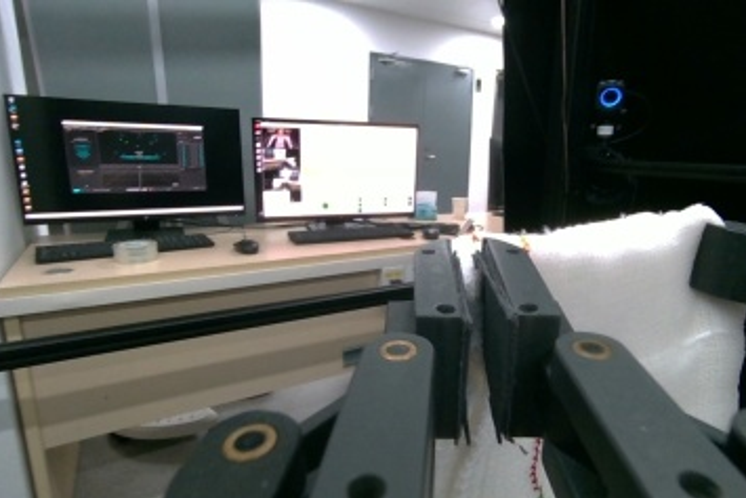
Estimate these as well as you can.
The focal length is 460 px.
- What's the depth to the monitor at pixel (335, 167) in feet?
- roughly 5.4 feet
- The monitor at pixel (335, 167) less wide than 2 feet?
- yep
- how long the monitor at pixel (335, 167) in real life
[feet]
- roughly 1.9 feet
